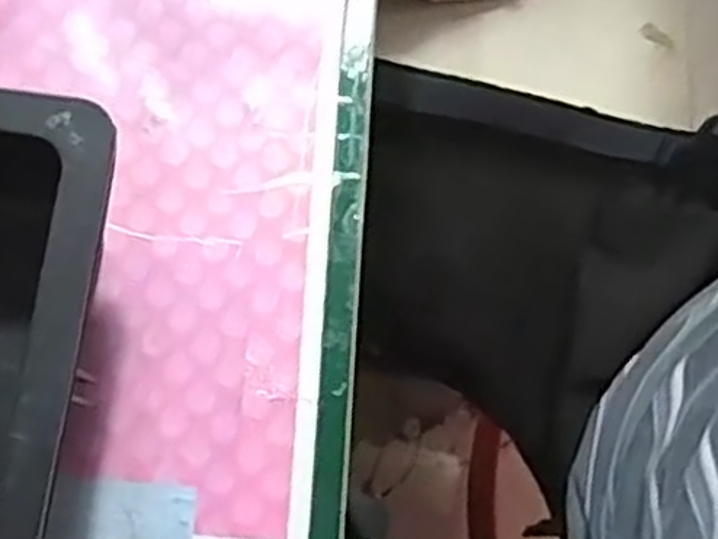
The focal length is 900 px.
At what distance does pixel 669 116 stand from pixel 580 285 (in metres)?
0.764

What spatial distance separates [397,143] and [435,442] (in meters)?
0.635

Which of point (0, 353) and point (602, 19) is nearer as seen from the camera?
point (0, 353)

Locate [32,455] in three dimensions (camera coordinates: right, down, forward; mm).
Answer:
(-108, 62, 289)

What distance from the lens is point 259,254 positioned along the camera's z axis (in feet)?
1.329

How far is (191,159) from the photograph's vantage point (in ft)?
1.357

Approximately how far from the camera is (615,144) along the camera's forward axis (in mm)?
541

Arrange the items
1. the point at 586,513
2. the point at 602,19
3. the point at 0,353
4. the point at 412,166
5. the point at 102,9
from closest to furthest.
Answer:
1. the point at 0,353
2. the point at 102,9
3. the point at 586,513
4. the point at 412,166
5. the point at 602,19

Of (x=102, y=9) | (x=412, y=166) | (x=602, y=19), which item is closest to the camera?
(x=102, y=9)

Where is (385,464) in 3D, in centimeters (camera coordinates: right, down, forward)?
(2.9, 23.4, 108.9)

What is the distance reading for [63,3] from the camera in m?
0.420

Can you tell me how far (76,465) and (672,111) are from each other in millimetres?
1004

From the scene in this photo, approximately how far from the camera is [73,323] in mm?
306

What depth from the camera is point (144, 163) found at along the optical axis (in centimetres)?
41.1

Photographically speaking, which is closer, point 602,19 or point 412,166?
point 412,166

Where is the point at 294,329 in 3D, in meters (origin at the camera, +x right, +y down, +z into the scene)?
(-0.030, 0.026, 0.399)

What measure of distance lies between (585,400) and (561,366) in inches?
0.87

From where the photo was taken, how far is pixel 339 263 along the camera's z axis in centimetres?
40.8

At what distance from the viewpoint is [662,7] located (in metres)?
1.222

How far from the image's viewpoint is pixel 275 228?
40.9cm

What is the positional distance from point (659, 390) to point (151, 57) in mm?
278

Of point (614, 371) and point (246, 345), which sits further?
point (614, 371)

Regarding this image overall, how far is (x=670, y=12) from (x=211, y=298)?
3.309 ft
